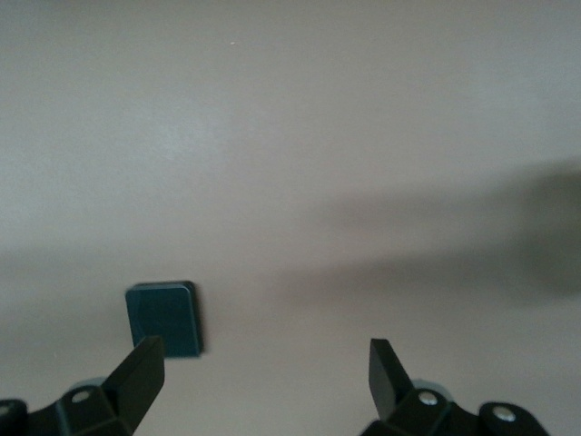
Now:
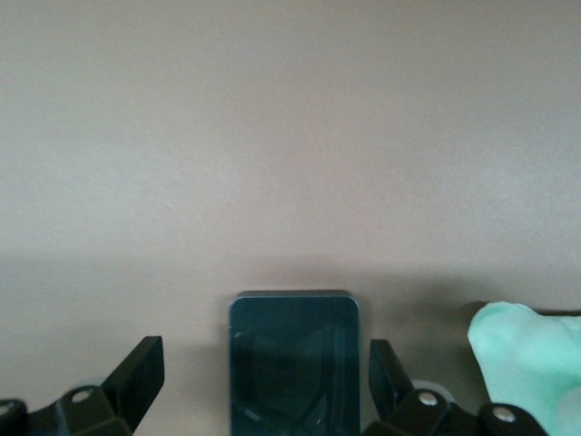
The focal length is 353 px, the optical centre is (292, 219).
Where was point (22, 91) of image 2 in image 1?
[286, 91]
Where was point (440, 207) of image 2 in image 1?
[562, 111]
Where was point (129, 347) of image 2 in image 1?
[381, 230]
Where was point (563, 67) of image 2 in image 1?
out of view
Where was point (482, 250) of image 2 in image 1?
out of view
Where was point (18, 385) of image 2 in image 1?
[322, 262]
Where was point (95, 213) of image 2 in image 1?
[347, 157]
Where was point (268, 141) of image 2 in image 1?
[447, 91]
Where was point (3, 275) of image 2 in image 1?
[299, 204]
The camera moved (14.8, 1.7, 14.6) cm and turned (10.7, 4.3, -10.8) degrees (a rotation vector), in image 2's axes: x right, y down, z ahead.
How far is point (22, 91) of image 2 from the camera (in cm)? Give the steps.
In image 1: (286, 91)
Lens distortion: small
Without the rotation = (286, 91) rotated by (-10.7, -4.3, 10.8) degrees = (277, 160)
Parallax in x = 277 - 22 = 255 px
Pixels from centre = 277 - 292 = -15 px
Depth = (focal length * move right - pixels from centre * move ahead) / parallax = (353 * 14.8 - (-15) * 14.6) / 255 = (5224.4 - (-219)) / 255 = 5443.4 / 255 = 21.3 cm
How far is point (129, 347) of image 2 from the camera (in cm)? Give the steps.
In image 1: (381, 230)
Lens distortion: small
Without the rotation = (381, 230) rotated by (-10.7, -4.3, 10.8) degrees = (346, 310)
Parallax in x = 346 - 129 = 217 px
Pixels from centre = 346 - 292 = 54 px
Depth = (focal length * move right - pixels from centre * move ahead) / parallax = (353 * 14.8 - 54 * 14.6) / 217 = (5224.4 - 788.4) / 217 = 4436 / 217 = 20.4 cm
